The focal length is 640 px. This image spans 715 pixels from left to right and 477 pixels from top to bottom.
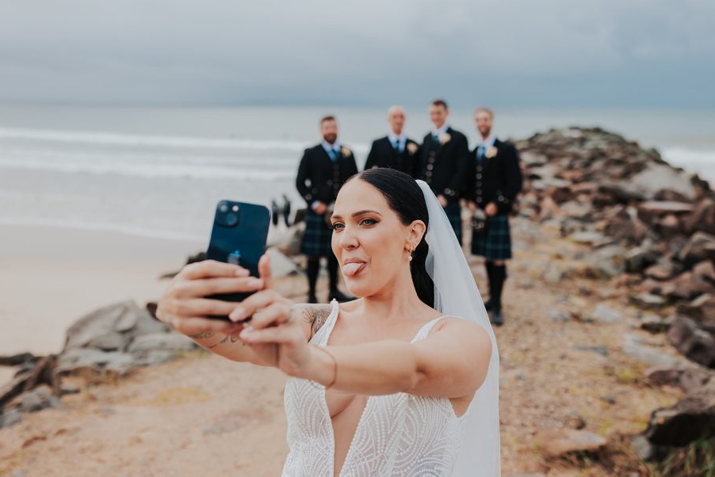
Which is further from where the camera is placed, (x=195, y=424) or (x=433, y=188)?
(x=433, y=188)

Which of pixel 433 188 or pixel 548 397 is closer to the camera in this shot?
pixel 548 397

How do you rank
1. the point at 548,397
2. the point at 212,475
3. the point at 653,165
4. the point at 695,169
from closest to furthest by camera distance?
1. the point at 212,475
2. the point at 548,397
3. the point at 653,165
4. the point at 695,169

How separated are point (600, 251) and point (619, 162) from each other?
12242 mm

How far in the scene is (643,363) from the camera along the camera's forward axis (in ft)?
20.4

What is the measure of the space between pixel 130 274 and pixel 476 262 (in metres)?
5.60

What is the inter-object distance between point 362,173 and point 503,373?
168 inches

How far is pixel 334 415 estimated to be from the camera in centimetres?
203

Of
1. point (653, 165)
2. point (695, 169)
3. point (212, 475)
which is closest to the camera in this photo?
point (212, 475)

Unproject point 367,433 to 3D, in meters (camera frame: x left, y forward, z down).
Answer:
(-0.03, 1.92, 0.58)

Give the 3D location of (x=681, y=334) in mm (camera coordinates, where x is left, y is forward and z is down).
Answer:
(-3401, 6739, 1012)

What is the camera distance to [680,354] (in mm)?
6572

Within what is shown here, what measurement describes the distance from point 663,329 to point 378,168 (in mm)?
6302

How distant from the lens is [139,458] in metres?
4.56

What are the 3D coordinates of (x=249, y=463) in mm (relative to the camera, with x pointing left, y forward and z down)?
(757, 4480, 1578)

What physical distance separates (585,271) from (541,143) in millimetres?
21416

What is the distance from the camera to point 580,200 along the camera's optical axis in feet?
50.2

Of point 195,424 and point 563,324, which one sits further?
point 563,324

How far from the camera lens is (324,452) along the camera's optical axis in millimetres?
1974

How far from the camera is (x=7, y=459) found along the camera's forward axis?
14.8ft

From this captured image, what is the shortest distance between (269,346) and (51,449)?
409 centimetres

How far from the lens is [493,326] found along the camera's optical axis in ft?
23.1

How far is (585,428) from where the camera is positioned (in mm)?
4929
